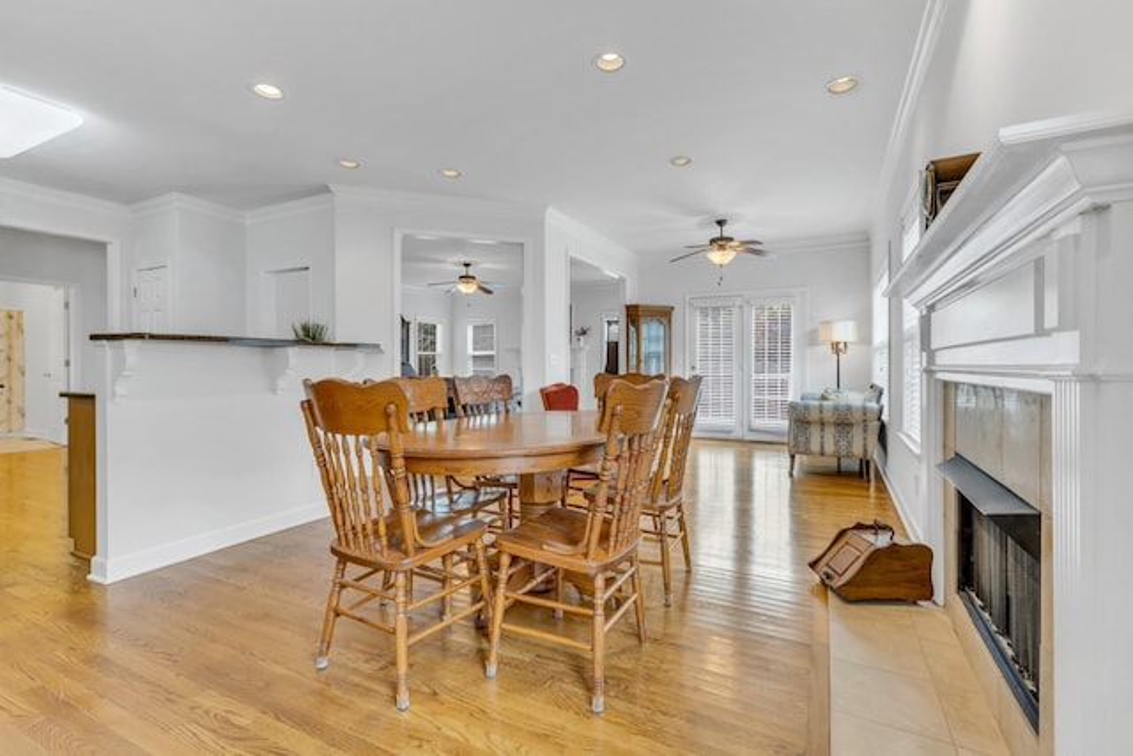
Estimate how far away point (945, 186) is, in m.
1.99
